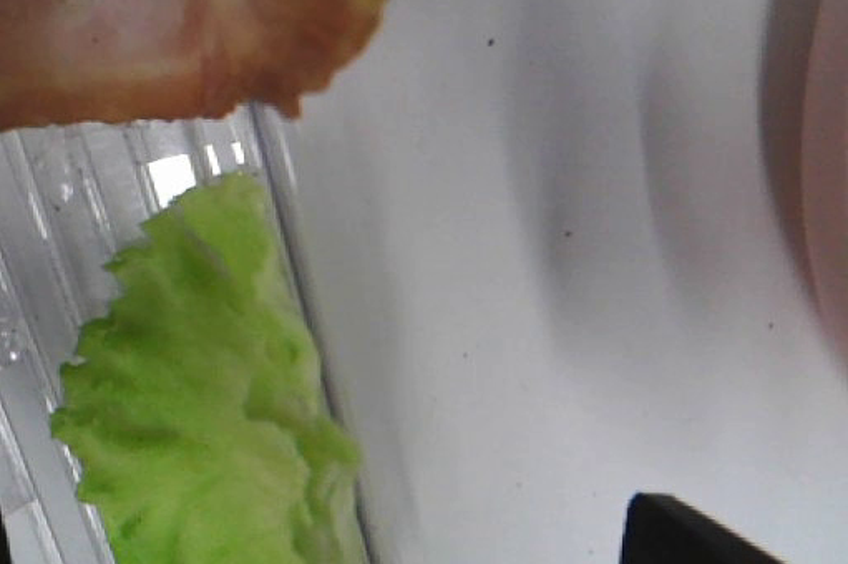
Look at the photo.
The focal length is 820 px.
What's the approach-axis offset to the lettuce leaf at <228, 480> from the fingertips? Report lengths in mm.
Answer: 43 millimetres
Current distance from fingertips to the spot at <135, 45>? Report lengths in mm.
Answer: 91 millimetres
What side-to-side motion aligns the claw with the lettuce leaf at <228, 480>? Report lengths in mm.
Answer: left 17 millimetres
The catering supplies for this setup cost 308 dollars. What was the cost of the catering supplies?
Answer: The catering supplies cost 308 dollars.
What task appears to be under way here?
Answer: It looks like food items are being handled or arranged at a clear plastic tray.
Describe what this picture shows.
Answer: A close view of a white surface with a ruffled green lettuce leaf on a clear ridged plastic tray, a brownish-edged piece of what looks like food at the top left, a pinkish curved shape at the right edge and a dark tip at the bottom.
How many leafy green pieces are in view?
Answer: One
